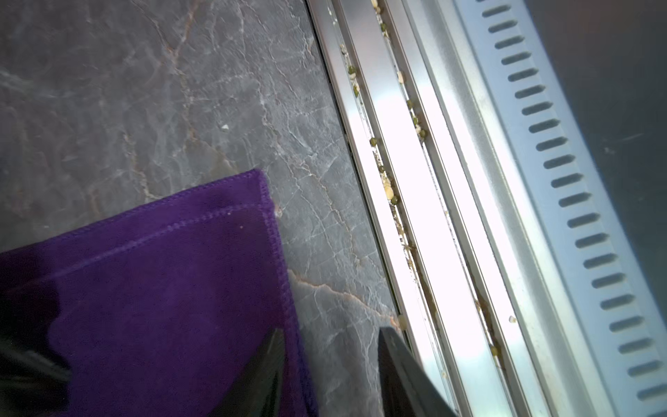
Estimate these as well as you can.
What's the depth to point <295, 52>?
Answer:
163 mm
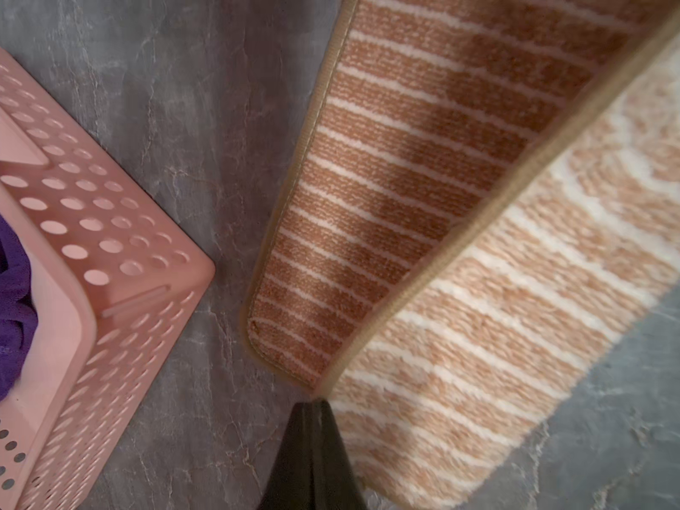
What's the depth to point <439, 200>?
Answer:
130 mm
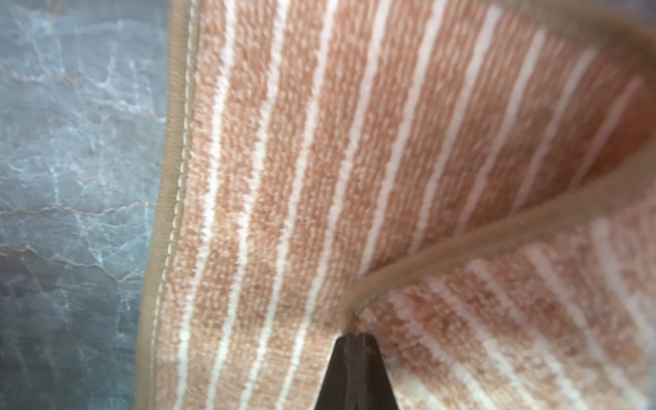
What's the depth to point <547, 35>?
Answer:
71 mm
